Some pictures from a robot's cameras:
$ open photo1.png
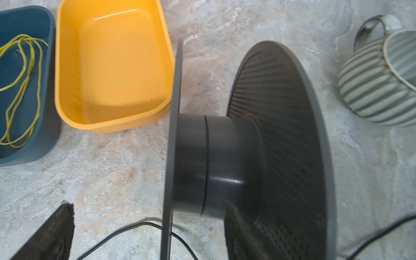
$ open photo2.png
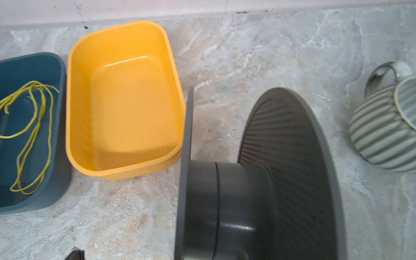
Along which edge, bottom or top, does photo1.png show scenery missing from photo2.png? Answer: bottom
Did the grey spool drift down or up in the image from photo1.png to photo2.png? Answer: down
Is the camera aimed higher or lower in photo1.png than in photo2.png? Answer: lower
